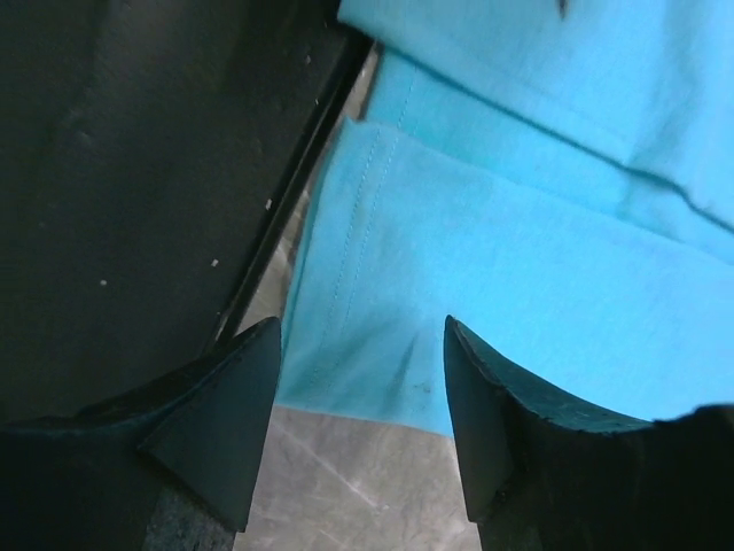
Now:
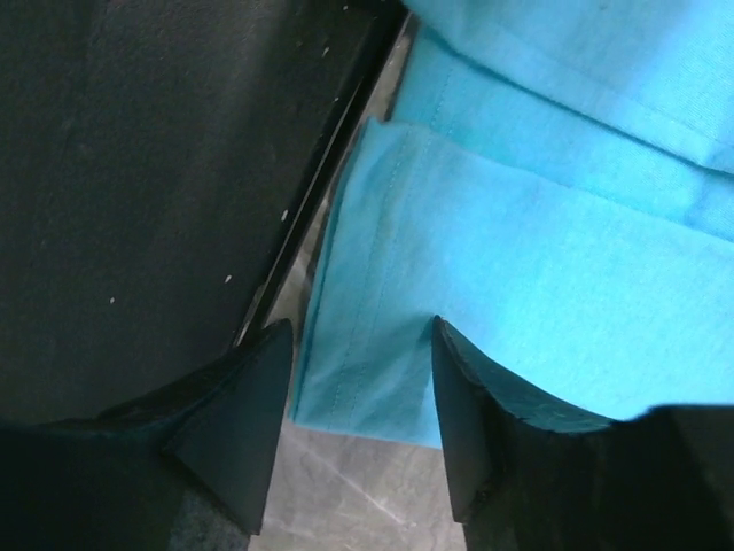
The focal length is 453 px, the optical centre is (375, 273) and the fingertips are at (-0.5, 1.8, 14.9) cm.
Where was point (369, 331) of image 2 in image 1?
[345, 311]
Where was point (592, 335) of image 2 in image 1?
[543, 318]
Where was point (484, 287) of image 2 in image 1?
[447, 272]
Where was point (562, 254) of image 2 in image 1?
[514, 243]
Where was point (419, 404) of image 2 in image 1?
[391, 383]
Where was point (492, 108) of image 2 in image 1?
[450, 112]
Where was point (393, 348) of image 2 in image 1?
[367, 328]
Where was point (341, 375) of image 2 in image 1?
[319, 354]
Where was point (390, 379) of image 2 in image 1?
[365, 358]
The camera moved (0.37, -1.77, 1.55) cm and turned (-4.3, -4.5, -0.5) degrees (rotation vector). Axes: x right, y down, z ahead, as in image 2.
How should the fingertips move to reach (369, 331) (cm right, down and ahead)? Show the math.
Match in image 1: (345, 311)
Lens distortion: small
Without the rotation = (345, 311) rotated by (4.3, 4.5, 0.5) degrees = (381, 277)
Shift in y = 277 - 331 = -54 px
Pixels from centre = 277 - 273 = 4 px
Depth = (focal length × move down - pixels from centre × move ahead) / shift = (453 × (-1.77) - 4 × 1.55) / (-54) = (-801.81 - 6.2) / (-54) = -808.01 / (-54) = 15.0 cm
Right of the camera = (x - centre x) × depth / focal length = (369 - 375) × 15.0 / 453 = -0.2 cm
Down from the camera = (y - centre y) × depth / focal length = (331 - 273) × 15.0 / 453 = 1.9 cm
From the fingertips = (right, down, depth) - fingertips = (-0.2, 1.9, 15.0) - (-0.5, 1.8, 14.9) = (0.3, 0.1, 0.1) cm
If I closed now, would that point be between the fingertips? yes
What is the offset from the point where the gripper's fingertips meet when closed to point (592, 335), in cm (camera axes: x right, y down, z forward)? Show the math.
Match in image 1: (543, 318)
Lens distortion: small
Without the rotation = (543, 318) rotated by (4.3, 4.5, 0.5) degrees = (584, 286)
Shift in y = 286 - 335 = -49 px
Pixels from centre = 286 - 273 = 13 px
Depth = (focal length × move down - pixels from centre × move ahead) / shift = (453 × (-1.77) - 13 × 1.55) / (-49) = (-801.81 - 20.15) / (-49) = -821.96 / (-49) = 16.8 cm
Right of the camera = (x - centre x) × depth / focal length = (592 - 375) × 16.8 / 453 = 8.0 cm
Down from the camera = (y - centre y) × depth / focal length = (335 - 273) × 16.8 / 453 = 2.3 cm
From the fingertips = (right, down, depth) - fingertips = (8.0, 2.3, 16.8) - (-0.5, 1.8, 14.9) = (8.5, 0.5, 1.9) cm
If I closed now, would that point be between the fingertips? no
